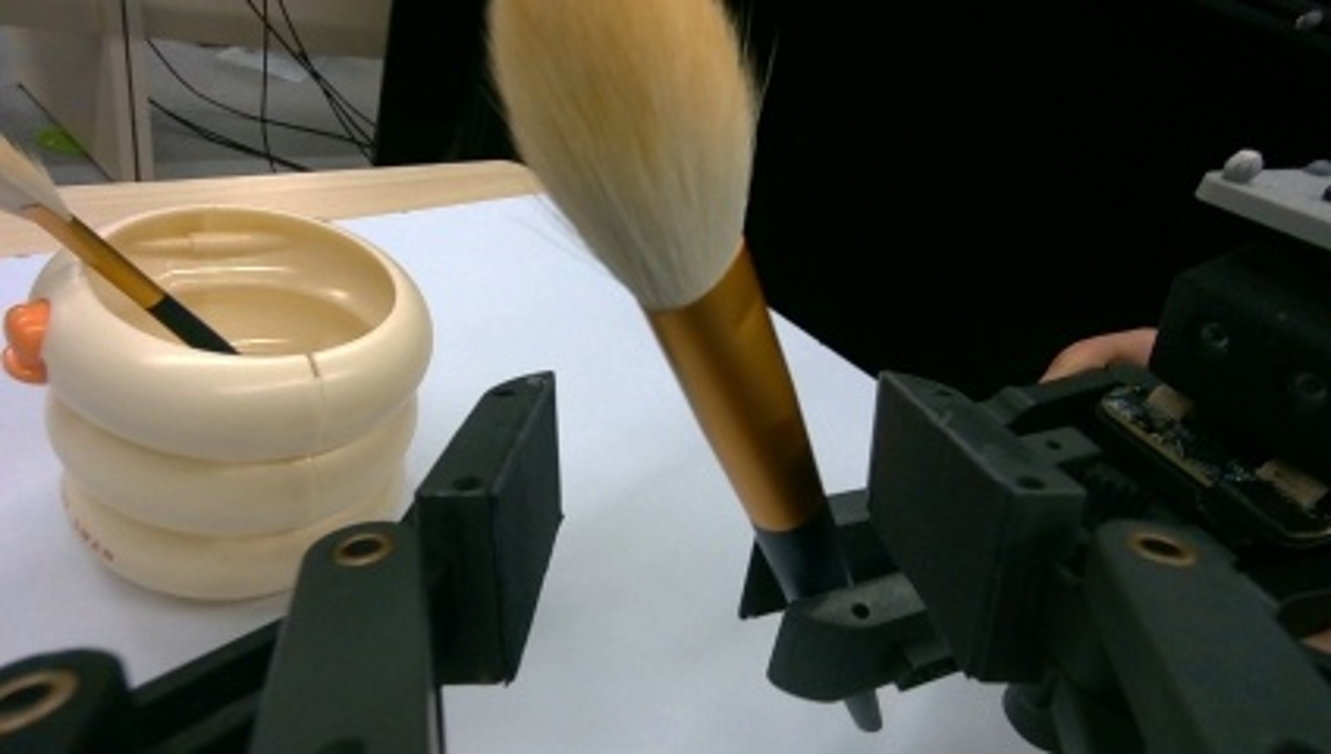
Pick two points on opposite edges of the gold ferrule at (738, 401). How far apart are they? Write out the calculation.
Physical size ≈ 1.2 cm
Endpoints: (702, 420), (789, 376)
Size in the image = √((789 − 702)² + (420 − 376)²) = 97 px
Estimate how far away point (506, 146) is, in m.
1.35
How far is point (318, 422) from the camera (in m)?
0.18
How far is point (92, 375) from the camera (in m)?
0.16
